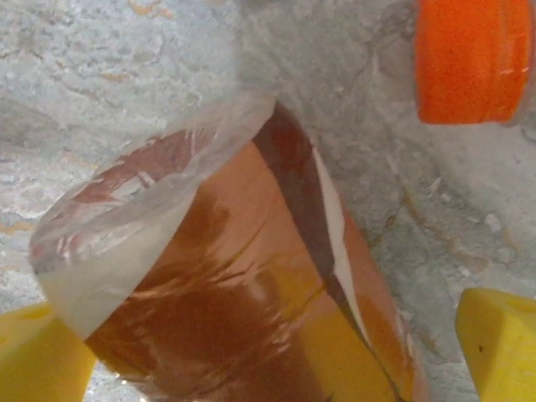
Query: Does hugging the right side of the frame give more or less clearance from the orange cap near (472,44) than hugging the left side? Answer in JSON.
Result: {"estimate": "less"}
Query: Which way would you flick the orange cap near (472,44), left or right from the camera's view, to shrink its gap to the orange bottle near (245,264)? Answer in JSON.
Result: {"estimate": "left"}
Query: If the items were numbered upward starting from the bottom of the picture, which of the orange bottle near (245,264) or the orange cap near (472,44) gets the smaller number? Answer in JSON.
Result: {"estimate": "the orange bottle"}
